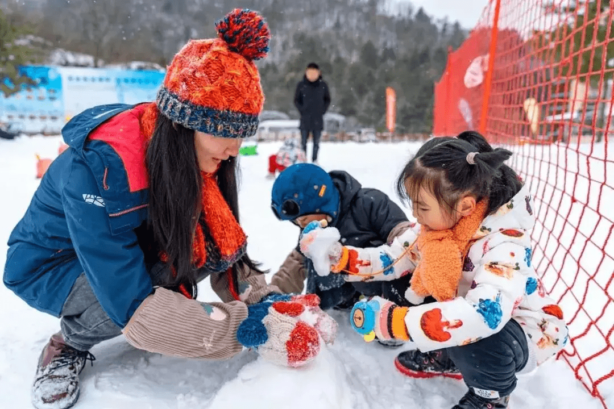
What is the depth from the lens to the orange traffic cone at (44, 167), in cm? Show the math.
Edge pixels: (37, 153), (37, 178)
Physical size across the view: about 26.0 cm
Size in the image = 178 - 153 = 25 px
Focal length: about 420 px
Distance = focal length * physical size / size in the image = 420 * 26.0 / 25 = 436.8 cm
